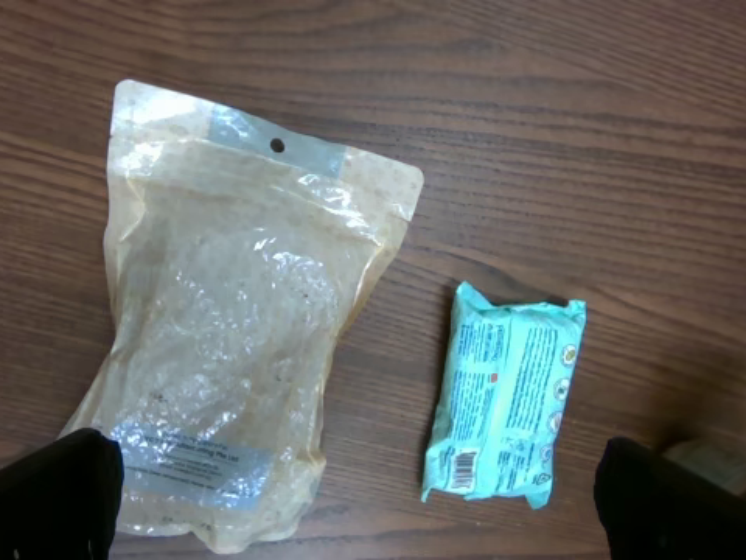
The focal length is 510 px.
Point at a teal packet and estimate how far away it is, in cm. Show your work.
Location: (515, 341)
Opposite edges: (442, 389), (562, 411)
Size in the image = √((562 − 442)² + (411 − 389)²) = 122 px
True size ≈ 7.0 cm
Depth = focal length × true size ÷ size in the image = 510 × 7.0 ÷ 122 = 29.3 cm
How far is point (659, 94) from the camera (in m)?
0.304
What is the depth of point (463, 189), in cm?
29.4
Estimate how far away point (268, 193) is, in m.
0.253
